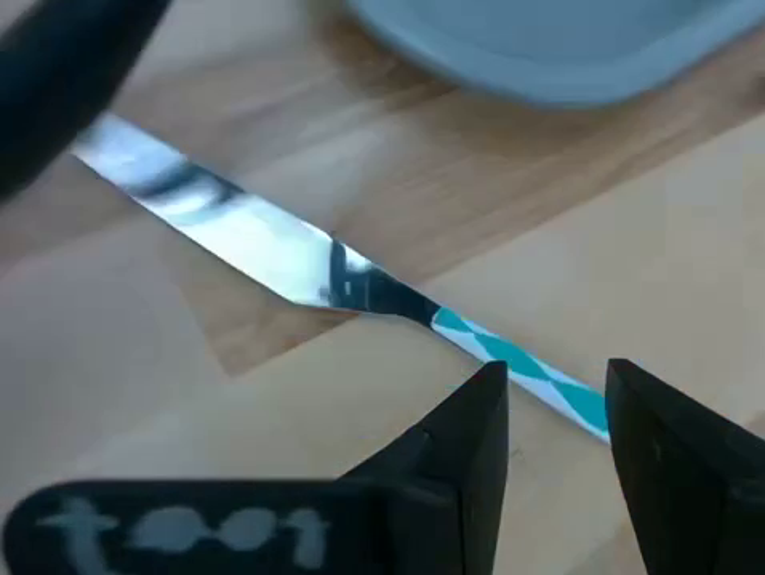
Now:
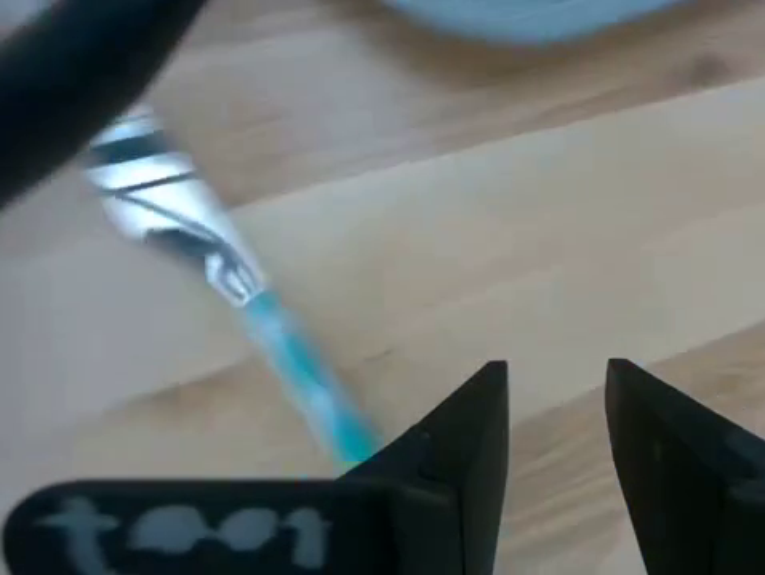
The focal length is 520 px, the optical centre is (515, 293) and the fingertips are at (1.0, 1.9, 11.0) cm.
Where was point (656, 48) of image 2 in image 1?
[717, 74]
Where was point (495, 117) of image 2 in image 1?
[571, 181]
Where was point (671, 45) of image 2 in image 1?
[729, 69]
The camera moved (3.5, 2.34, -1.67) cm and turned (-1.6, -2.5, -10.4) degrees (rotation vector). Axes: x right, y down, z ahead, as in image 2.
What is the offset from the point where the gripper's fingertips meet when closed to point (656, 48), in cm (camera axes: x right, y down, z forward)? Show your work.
Match in image 1: (717, 74)
Lens distortion: small
With the camera's turn undone = (717, 74) rotated by (1.6, 2.5, 10.4) degrees = (785, 96)
Shift in x = 785 - 656 = 129 px
Pixels from centre = 785 - 515 = 270 px
Depth = (focal length · move right - pixels from centre · move ahead) / shift = (520 · 3.5 - 270 · (-1.67)) / 129 = (1820 - (-450.9)) / 129 = 2270.9 / 129 = 17.6 cm
Right of the camera = (x - centre x) · depth / focal length = (656 - 515) · 17.6 / 520 = 4.8 cm
Down from the camera = (y - centre y) · depth / focal length = (48 - 293) · 17.6 / 520 = -8.3 cm
Offset = (right, down, depth) - fingertips = (4.8, -8.3, 17.6) - (1.0, 1.9, 11.0) = (3.8, -10.2, 6.6) cm
Between the fingers? no
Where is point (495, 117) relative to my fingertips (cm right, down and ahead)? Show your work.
Match in image 1: (571, 181)
Lens distortion: small
With the camera's turn undone = (571, 181) rotated by (1.6, 2.5, 10.4) degrees = (615, 179)
Shift in x = 615 - 495 = 120 px
Pixels from centre = 615 - 515 = 100 px
Depth = (focal length · move right - pixels from centre · move ahead) / shift = (520 · 3.5 - 100 · (-1.67)) / 120 = (1820 - (-167)) / 120 = 1987 / 120 = 16.6 cm
Right of the camera = (x - centre x) · depth / focal length = (495 - 515) · 16.6 / 520 = -0.6 cm
Down from the camera = (y - centre y) · depth / focal length = (117 - 293) · 16.6 / 520 = -5.6 cm
Offset = (right, down, depth) - fingertips = (-0.6, -5.6, 16.6) - (1.0, 1.9, 11.0) = (-1.6, -7.5, 5.6) cm
Between the fingers? no
